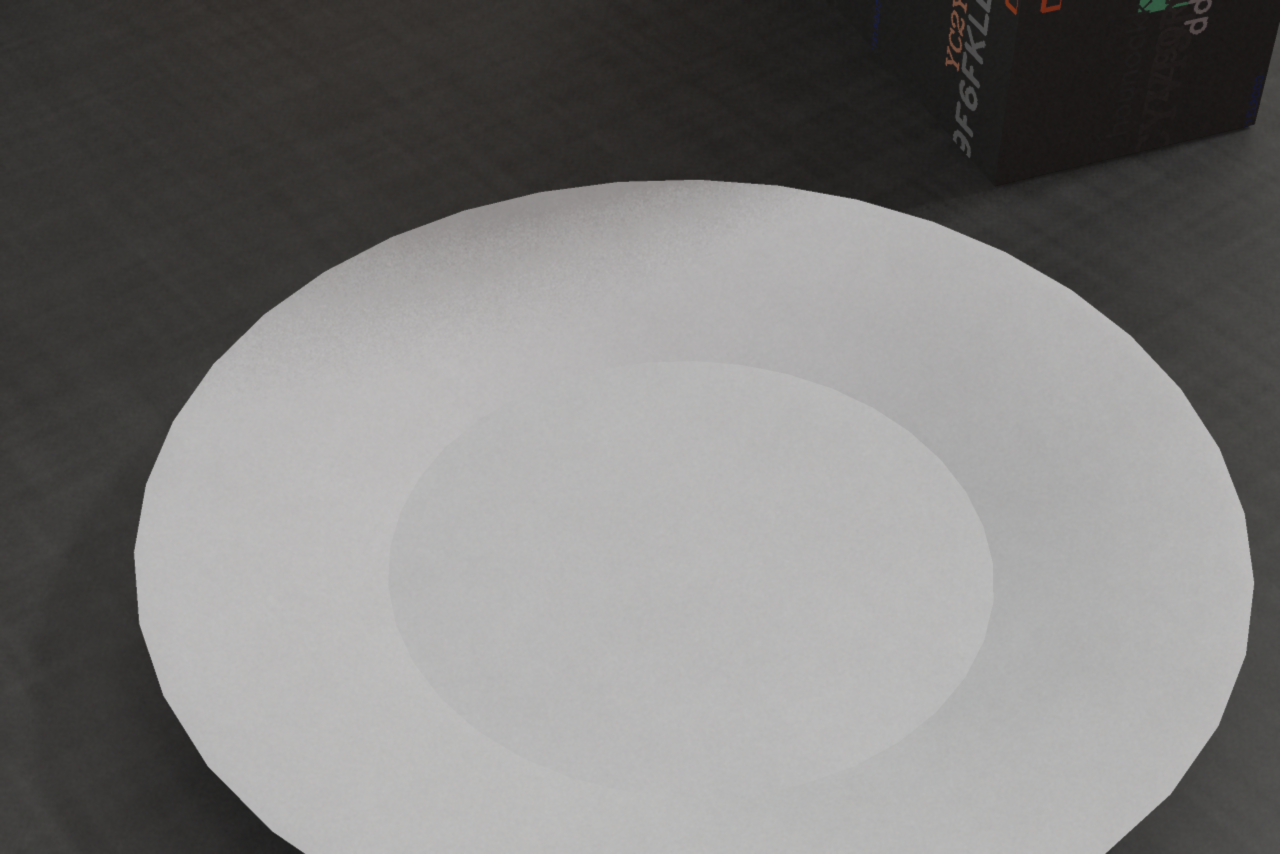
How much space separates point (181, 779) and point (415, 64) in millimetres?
186

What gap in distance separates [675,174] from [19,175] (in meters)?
0.13

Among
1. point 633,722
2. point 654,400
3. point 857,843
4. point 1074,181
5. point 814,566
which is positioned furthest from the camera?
point 1074,181

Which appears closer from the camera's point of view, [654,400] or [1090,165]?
[654,400]

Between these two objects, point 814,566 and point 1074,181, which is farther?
point 1074,181

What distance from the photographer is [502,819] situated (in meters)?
0.27

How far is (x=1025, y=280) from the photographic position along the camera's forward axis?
35.0 centimetres

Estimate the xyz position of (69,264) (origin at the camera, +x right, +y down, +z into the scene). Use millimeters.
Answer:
(-104, -30, 378)

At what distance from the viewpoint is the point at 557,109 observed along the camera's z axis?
41.6 cm

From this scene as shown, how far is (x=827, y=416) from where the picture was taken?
342 mm

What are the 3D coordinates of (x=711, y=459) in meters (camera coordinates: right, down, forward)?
(0.012, 0.005, 0.334)

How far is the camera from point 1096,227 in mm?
388

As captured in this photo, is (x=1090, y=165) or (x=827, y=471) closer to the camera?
(x=827, y=471)

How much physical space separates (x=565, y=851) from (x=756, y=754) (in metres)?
0.04

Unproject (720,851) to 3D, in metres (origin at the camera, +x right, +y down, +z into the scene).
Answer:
(0.010, 0.055, 0.269)

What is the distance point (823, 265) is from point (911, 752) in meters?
0.10

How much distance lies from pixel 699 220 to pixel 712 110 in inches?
2.29

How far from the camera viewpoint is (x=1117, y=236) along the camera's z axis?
38.6 centimetres

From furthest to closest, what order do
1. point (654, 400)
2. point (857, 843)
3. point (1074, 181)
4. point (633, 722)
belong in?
point (1074, 181)
point (654, 400)
point (633, 722)
point (857, 843)

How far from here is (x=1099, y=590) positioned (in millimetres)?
304

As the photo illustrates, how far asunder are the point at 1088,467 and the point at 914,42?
0.12 metres

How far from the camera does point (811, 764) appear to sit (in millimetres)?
288

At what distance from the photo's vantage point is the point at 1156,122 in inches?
15.81
